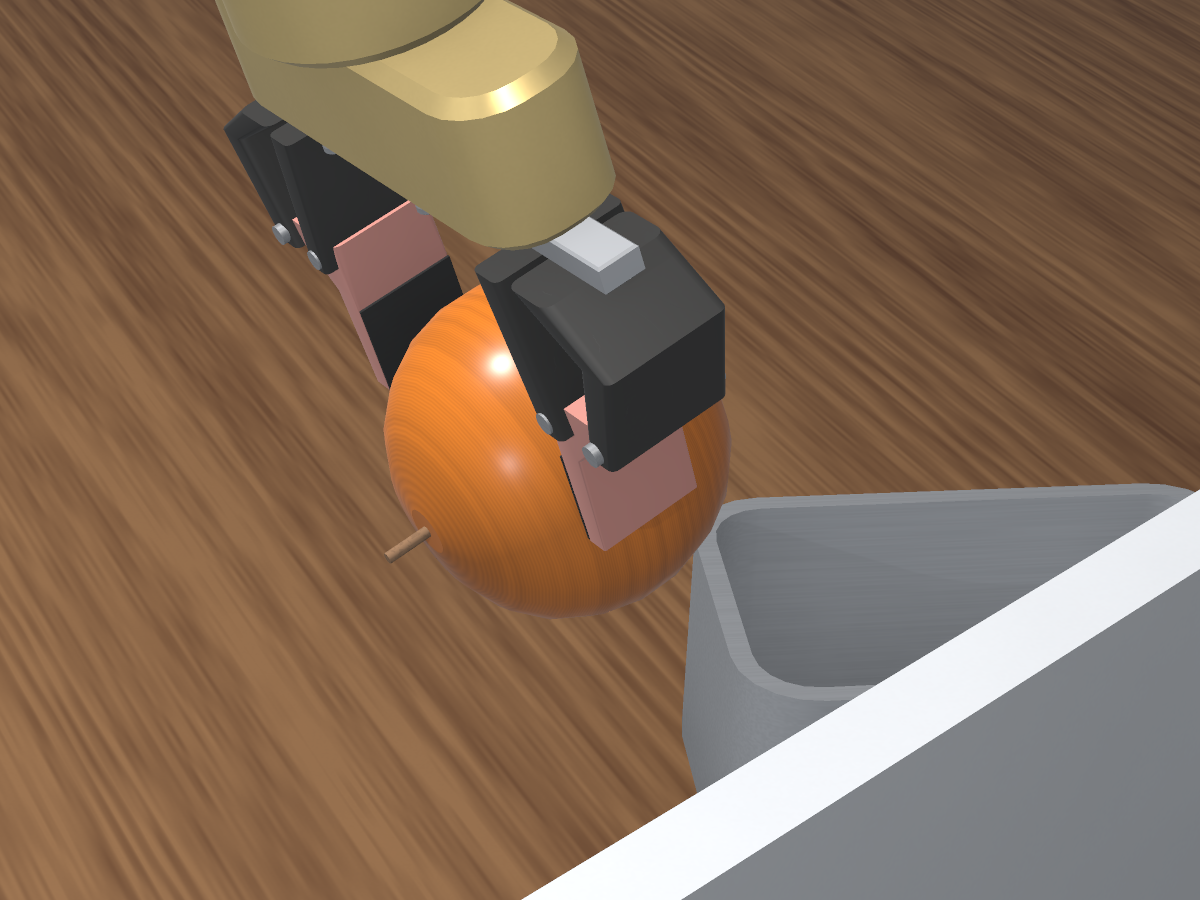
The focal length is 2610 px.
Operator: Let me know the depth of point x=844, y=14. (in cm) Number only.
Robot: 119.1
Operator: Distance of point x=77, y=230 from the lens, in cm? Number only.
Robot: 97.1
Operator: How far does point x=844, y=14 sit from point x=868, y=607, in cm? Number only.
Robot: 53.0
Operator: So how far away from us is point x=1100, y=827 in this picture, in cm? Number only.
Robot: 40.6
Operator: Which lies at a shorter distance from the camera: point x=728, y=874 or point x=554, y=79?
Robot: point x=728, y=874
Operator: What is the depth value of point x=868, y=607, in cm? Number only.
Robot: 72.2
